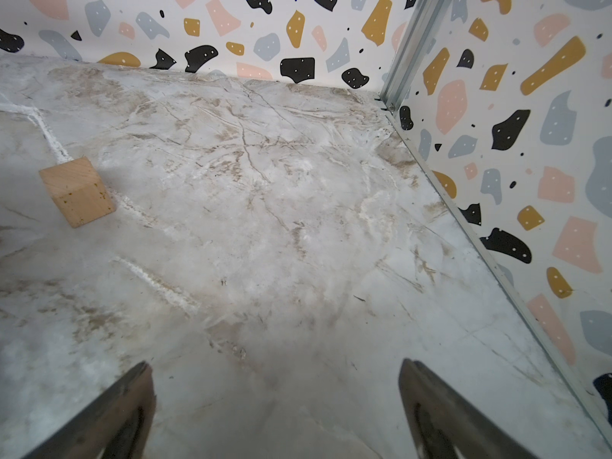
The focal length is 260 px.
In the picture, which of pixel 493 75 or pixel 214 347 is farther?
pixel 493 75

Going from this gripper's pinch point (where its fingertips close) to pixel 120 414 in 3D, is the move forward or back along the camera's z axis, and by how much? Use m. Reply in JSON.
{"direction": "back", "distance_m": 0.025}

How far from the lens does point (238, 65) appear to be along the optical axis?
15.06 inches

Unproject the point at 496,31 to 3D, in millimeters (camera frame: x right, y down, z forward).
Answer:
(214, -210, 315)

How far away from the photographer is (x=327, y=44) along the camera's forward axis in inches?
15.47

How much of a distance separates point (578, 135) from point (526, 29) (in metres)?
0.12

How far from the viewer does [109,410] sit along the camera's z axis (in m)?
0.07

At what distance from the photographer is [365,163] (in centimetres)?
29.5

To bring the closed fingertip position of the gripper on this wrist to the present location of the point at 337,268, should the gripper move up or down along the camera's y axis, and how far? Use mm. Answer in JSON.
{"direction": "up", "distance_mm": 22}

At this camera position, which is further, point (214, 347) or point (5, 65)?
point (5, 65)

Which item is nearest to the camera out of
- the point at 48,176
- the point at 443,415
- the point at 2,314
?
the point at 443,415

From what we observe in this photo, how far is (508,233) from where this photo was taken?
0.31 m

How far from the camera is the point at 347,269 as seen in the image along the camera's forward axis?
0.671ft

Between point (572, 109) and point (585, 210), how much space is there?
0.281 ft

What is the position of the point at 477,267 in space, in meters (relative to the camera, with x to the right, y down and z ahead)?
(0.146, 0.031, 0.239)

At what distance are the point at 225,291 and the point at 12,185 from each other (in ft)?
0.61

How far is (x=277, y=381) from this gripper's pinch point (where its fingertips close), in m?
0.06

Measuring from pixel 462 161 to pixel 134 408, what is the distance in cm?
40.2

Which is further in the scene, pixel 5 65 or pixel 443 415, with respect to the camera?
pixel 5 65

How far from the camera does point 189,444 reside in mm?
121

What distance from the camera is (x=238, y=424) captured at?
131mm

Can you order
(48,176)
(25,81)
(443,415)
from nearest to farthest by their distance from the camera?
(443,415)
(48,176)
(25,81)

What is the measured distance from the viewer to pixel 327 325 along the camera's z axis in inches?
6.87

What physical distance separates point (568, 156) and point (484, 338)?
7.24 inches

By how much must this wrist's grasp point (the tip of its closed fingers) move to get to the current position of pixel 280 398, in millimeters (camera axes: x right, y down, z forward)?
(-6, 37, 47)

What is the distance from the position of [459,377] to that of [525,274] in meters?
0.18

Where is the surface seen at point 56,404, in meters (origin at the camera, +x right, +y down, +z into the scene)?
(-0.123, 0.080, 0.115)
